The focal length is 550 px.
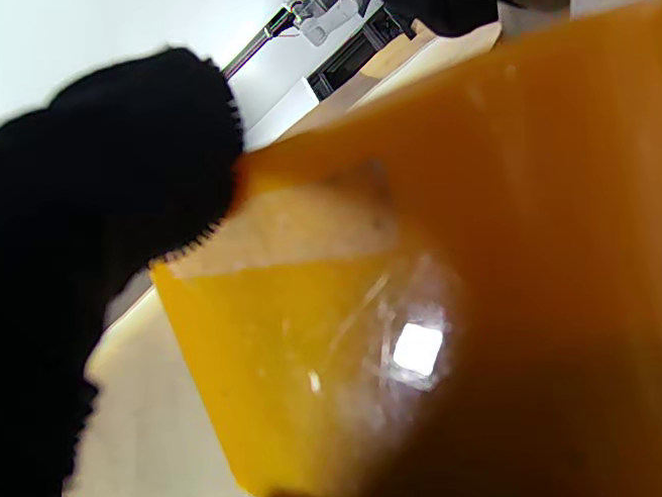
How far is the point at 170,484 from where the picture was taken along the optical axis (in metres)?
0.91

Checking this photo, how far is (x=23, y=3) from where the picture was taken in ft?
4.06

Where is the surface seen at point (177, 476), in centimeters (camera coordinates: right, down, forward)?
(-22.9, 35.2, 90.6)

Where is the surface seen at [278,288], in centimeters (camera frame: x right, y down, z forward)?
(-0.7, 0.6, 8.0)

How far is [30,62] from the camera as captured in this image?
131.1 cm

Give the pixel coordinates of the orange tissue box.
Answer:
(539, 286)

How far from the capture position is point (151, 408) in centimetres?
102.3

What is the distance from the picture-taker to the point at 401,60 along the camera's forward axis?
101.5 centimetres

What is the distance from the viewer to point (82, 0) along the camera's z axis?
4.164 ft

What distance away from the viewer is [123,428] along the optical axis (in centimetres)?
104.5

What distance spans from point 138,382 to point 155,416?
96mm

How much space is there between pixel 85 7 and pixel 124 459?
90.5cm

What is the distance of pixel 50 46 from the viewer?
1308 mm
